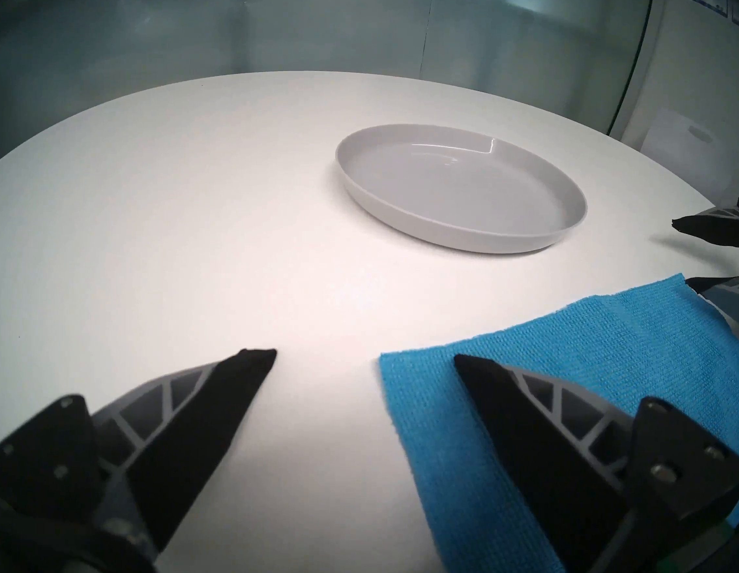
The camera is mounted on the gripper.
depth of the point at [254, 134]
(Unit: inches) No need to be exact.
11 inches
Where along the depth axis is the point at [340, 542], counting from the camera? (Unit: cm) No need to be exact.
8 centimeters
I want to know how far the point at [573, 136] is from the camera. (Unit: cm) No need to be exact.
43 centimeters
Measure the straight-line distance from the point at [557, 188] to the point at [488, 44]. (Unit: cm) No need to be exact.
89 centimeters
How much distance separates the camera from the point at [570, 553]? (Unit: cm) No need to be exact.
6 centimeters
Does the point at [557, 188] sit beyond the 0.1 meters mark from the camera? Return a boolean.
True
